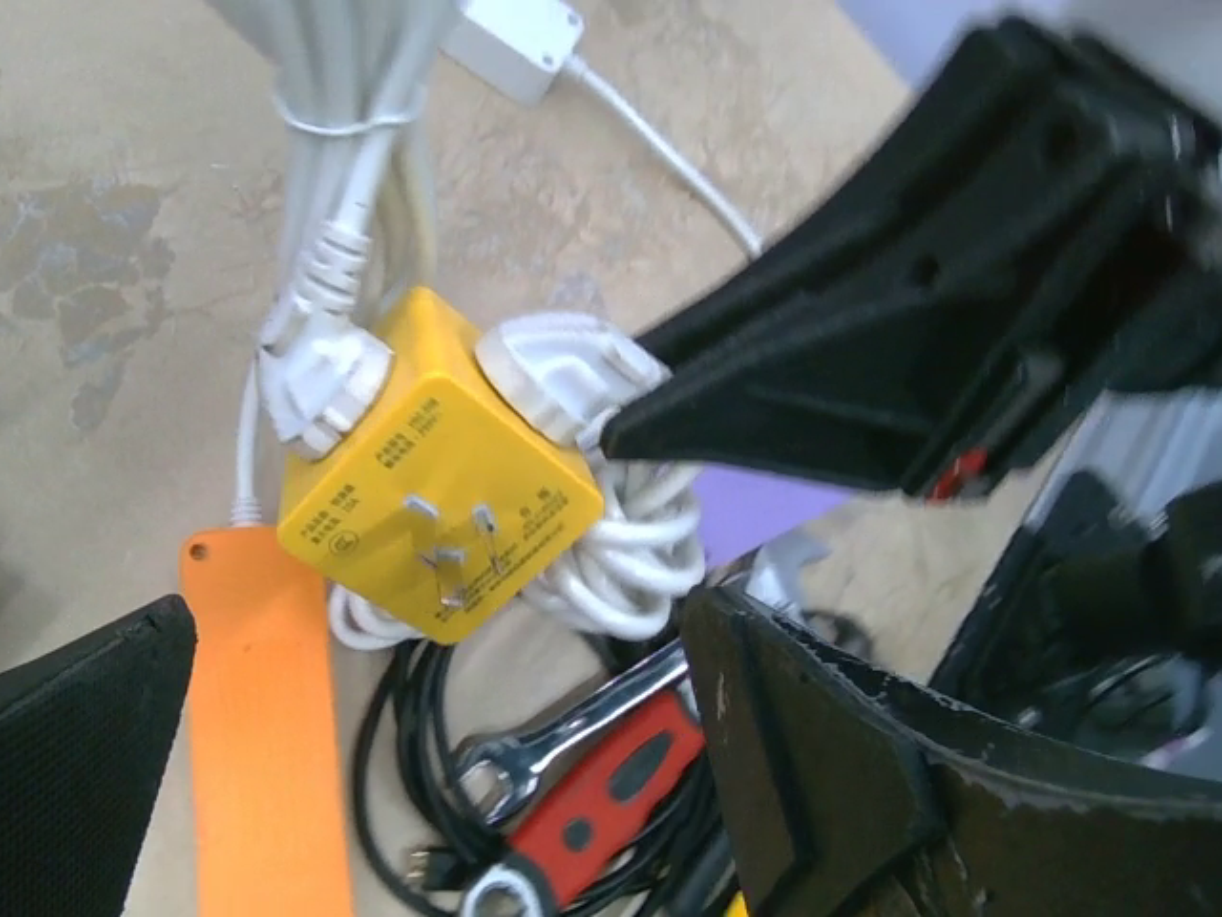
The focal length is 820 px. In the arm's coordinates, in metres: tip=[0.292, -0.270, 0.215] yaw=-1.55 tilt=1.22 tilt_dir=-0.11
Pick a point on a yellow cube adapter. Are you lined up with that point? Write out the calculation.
Yellow cube adapter: pixel (440, 507)
Going straight down, the gripper lands at: (314, 681)
Gap right in the picture ≈ 0.008 m
Gap up in the picture ≈ 0.029 m
Picture right, in the arm's axes = (cos(yaw), sin(yaw)) = (cos(-1.55), sin(-1.55)) = (0.021, -1.000)
Picture up, in the arm's axes = (-sin(yaw), cos(yaw)) = (1.000, 0.021)
Move = gap right · picture right + gap up · picture up = 0.008 · (0.021, -1.000) + 0.029 · (1.000, 0.021) = (0.029, -0.007) m
New position = tip + move = (0.292, -0.270) + (0.029, -0.007) = (0.321, -0.277) m
Length of the move = √(0.029² + (-0.007)²) = 0.030 m
Lined up (within 0.02 m)? 0.030 ≥ 0.02, so no
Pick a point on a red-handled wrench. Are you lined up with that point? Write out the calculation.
Red-handled wrench: pixel (587, 820)
Going straight down, the gripper lands at: (314, 681)
Gap right in the picture ≈ 0.112 m
Gap up in the picture ≈ -0.048 m
Picture right, in the arm's axes = (cos(yaw), sin(yaw)) = (cos(-1.55), sin(-1.55)) = (0.021, -1.000)
Picture up, in the arm's axes = (-sin(yaw), cos(yaw)) = (1.000, 0.021)
Move = gap right · picture right + gap up · picture up = 0.112 · (0.021, -1.000) + (-0.048) · (1.000, 0.021) = (-0.046, -0.113) m
New position = tip + move = (0.292, -0.270) + (-0.046, -0.113) = (0.246, -0.383) m
Length of the move = √((-0.046)² + (-0.113)²) = 0.122 m
Lined up (within 0.02 m)? 0.122 ≥ 0.02, so no
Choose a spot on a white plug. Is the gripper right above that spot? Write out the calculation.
White plug: pixel (514, 39)
Going straight down, the gripper lands at: (314, 681)
Gap right in the picture ≈ 0.075 m
Gap up in the picture ≈ 0.323 m
Picture right, in the arm's axes = (cos(yaw), sin(yaw)) = (cos(-1.55), sin(-1.55)) = (0.021, -1.000)
Picture up, in the arm's axes = (-sin(yaw), cos(yaw)) = (1.000, 0.021)
Move = gap right · picture right + gap up · picture up = 0.075 · (0.021, -1.000) + 0.323 · (1.000, 0.021) = (0.325, -0.068) m
New position = tip + move = (0.292, -0.270) + (0.325, -0.068) = (0.617, -0.338) m
Length of the move = √(0.325² + (-0.068)²) = 0.332 m
Lined up (within 0.02 m)? 0.332 ≥ 0.02, so no
